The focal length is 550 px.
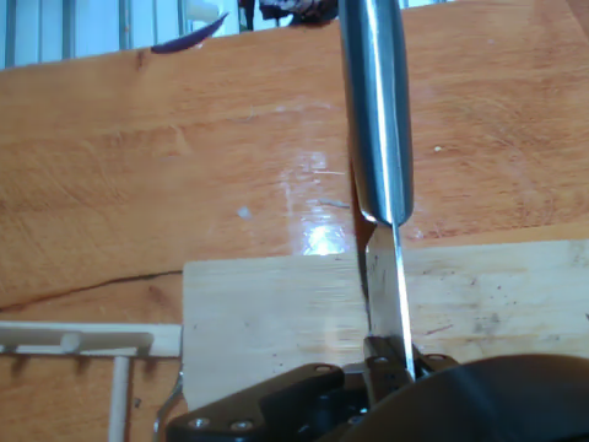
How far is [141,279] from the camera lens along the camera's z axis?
235mm

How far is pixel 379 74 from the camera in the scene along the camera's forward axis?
0.539 feet

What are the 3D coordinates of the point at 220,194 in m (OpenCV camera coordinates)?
(-0.033, -0.012, 0.245)

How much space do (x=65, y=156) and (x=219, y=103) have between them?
7.4cm

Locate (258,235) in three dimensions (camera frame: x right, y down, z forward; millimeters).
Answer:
(-16, 6, 238)

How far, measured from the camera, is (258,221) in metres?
0.24

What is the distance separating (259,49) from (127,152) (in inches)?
3.15

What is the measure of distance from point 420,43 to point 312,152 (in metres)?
0.08

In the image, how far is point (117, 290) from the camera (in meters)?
0.23

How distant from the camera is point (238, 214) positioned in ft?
0.79

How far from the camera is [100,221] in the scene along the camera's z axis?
0.802 feet

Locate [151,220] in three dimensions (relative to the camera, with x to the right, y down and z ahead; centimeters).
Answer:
(-6.3, 0.0, 24.3)

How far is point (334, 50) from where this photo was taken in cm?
26.5

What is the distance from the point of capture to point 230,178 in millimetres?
248

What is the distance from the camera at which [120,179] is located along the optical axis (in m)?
0.25
